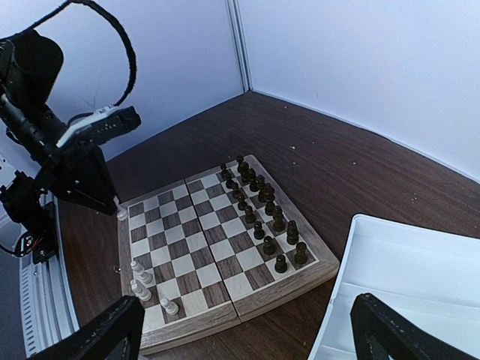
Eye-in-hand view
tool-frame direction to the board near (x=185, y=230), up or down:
Down
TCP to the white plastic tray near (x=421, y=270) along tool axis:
141 millimetres
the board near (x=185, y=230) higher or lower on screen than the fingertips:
Higher
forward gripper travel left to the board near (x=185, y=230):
254 millimetres
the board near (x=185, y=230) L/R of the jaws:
Left
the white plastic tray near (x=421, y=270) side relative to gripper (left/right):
Right
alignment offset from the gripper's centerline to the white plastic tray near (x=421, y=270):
Right: 243 millimetres / down: 141 millimetres
